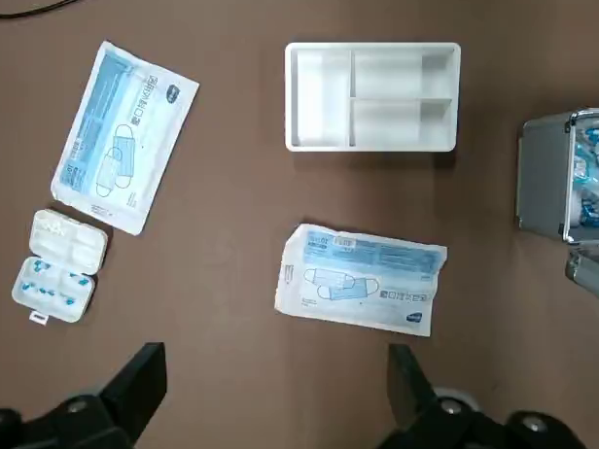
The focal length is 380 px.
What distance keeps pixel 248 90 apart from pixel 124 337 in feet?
1.419

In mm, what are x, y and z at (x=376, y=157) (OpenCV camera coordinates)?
(114, -98, 557)

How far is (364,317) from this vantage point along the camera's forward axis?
1.897 feet

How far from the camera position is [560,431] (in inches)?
3.41

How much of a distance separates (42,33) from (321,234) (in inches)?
19.55

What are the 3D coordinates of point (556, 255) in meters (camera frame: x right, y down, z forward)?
(0.392, 0.047, 0.571)

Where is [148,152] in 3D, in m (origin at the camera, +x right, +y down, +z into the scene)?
(-0.222, -0.106, 0.552)

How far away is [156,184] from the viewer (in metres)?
0.562

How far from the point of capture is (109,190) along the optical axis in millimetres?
560

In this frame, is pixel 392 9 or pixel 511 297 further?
pixel 511 297

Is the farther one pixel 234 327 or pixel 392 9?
pixel 234 327

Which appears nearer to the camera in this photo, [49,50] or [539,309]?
[49,50]

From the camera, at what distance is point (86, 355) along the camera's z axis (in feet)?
1.991

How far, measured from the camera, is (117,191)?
560mm

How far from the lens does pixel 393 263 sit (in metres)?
0.564

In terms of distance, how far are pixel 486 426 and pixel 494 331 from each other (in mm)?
569

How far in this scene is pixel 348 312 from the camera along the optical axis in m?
0.577

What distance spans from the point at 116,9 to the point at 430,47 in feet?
1.455

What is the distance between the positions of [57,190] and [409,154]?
0.528 metres

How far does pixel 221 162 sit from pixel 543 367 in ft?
1.968

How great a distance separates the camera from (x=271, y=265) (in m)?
0.581
